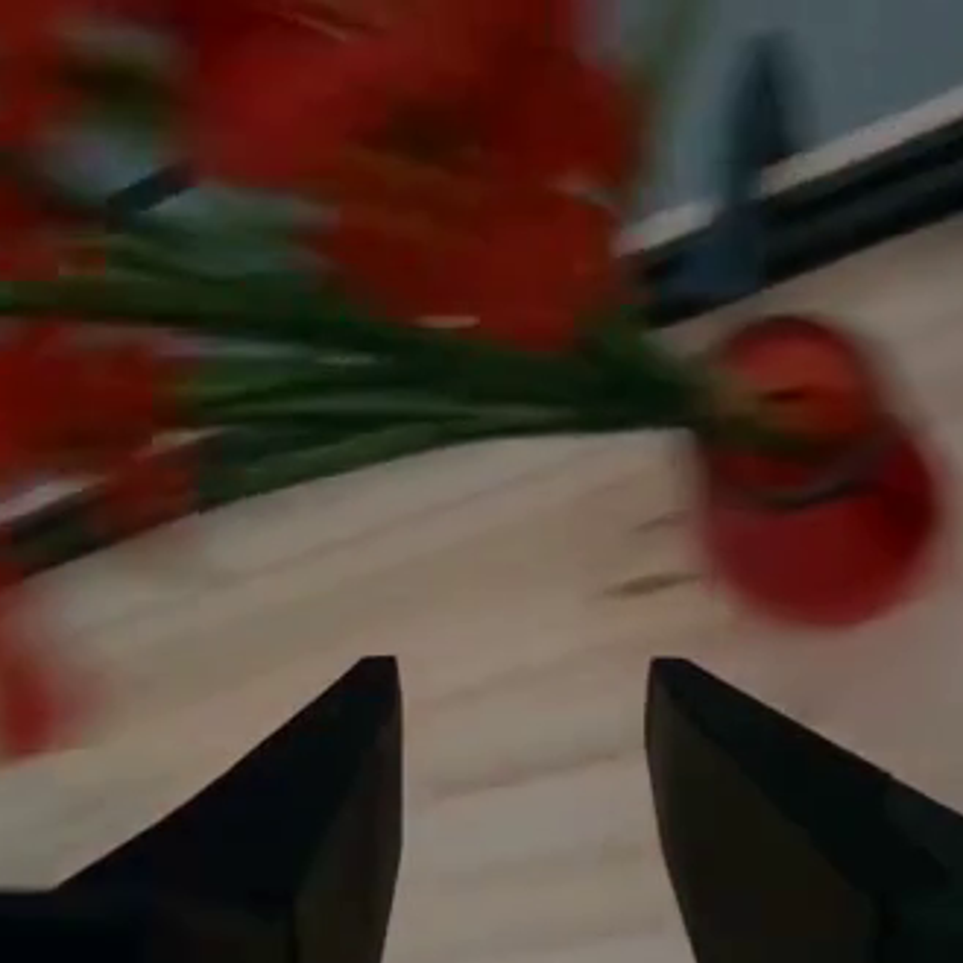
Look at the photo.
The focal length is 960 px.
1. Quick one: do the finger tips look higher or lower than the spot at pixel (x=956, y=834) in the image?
The finger tips are higher in the image.
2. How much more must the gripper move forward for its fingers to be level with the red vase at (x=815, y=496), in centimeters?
Approx. 13.6 cm.
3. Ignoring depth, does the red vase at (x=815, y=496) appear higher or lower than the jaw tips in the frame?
In the frame, the red vase at (x=815, y=496) appears higher than the jaw tips.
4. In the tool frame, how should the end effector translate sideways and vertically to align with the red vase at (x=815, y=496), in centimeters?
Aligning the claw with the red vase at (x=815, y=496) in the gripper's frame takes 8.5 cm right and 2.1 cm down.
